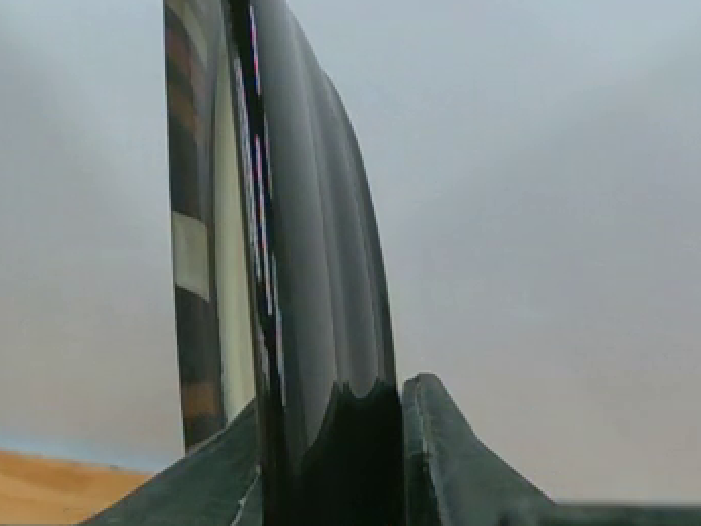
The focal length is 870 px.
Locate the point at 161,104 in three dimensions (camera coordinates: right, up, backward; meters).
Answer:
(-0.131, 0.111, -0.620)

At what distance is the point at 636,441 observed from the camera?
2.347 ft

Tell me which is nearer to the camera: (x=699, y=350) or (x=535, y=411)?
(x=699, y=350)

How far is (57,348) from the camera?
76.4 cm

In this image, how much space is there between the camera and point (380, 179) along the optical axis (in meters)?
0.62

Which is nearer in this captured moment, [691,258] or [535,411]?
[691,258]

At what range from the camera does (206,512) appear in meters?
0.08

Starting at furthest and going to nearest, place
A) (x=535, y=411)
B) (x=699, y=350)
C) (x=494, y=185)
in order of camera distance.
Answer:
1. (x=535, y=411)
2. (x=699, y=350)
3. (x=494, y=185)

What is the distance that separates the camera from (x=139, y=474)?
2.694 ft

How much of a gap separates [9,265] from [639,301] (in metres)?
0.50

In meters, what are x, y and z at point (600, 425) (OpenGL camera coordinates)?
(0.208, -0.135, -0.711)

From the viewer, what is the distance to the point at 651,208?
59.9cm

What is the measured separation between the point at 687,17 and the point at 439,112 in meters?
0.17

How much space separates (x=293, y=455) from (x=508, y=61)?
1.624ft

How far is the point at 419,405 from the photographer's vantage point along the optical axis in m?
0.12

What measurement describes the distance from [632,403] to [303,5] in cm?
40.2

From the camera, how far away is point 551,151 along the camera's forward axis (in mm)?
589

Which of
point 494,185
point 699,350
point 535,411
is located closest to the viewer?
point 494,185

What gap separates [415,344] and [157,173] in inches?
9.38

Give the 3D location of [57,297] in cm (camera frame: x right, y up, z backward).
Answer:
(-24.1, -2.9, -73.3)

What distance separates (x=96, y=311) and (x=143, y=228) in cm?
9.9

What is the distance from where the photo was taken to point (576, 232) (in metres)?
0.62
